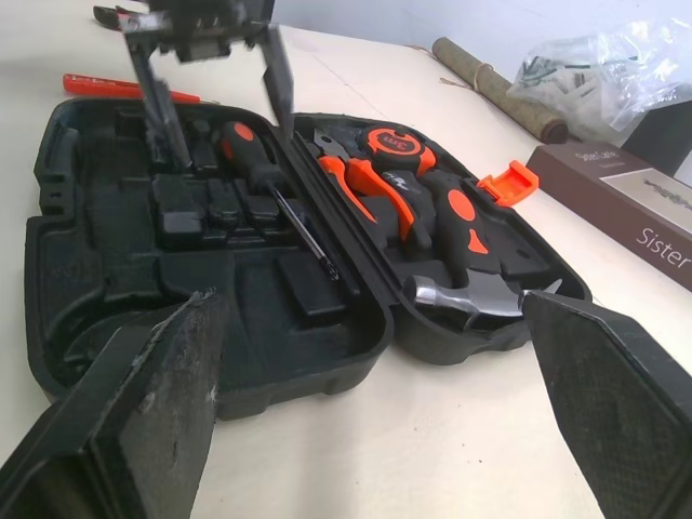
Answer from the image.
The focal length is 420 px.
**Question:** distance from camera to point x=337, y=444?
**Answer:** 6.8 in

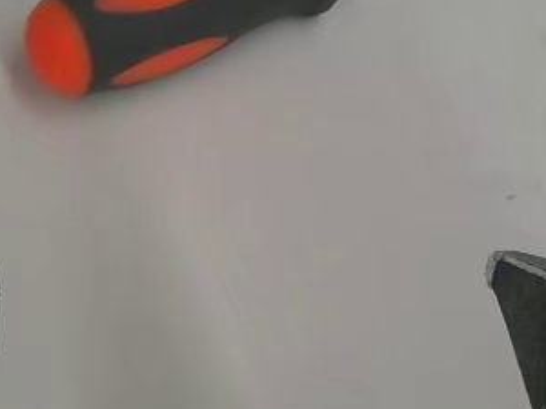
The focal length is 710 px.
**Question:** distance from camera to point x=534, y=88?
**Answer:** 9.0 in

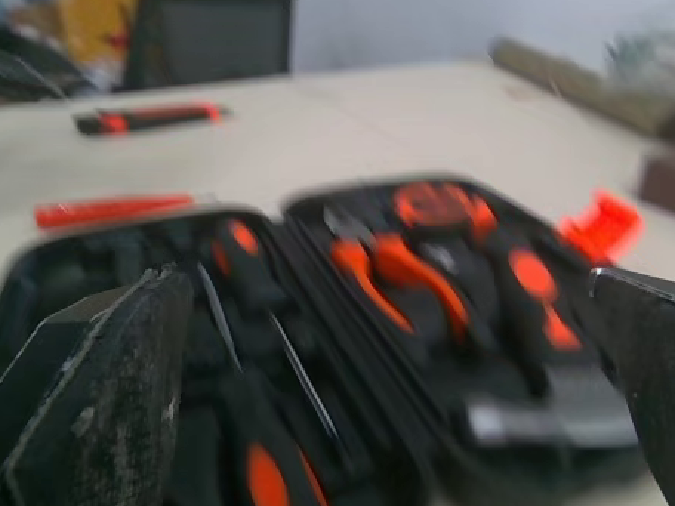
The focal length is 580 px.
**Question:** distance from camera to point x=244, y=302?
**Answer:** 11.1 in

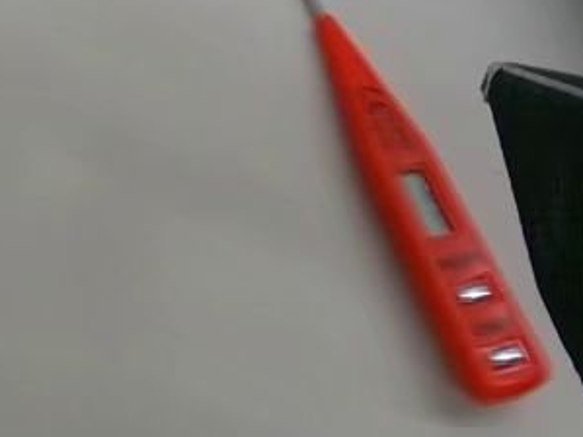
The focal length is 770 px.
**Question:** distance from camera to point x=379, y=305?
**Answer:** 7.3 in

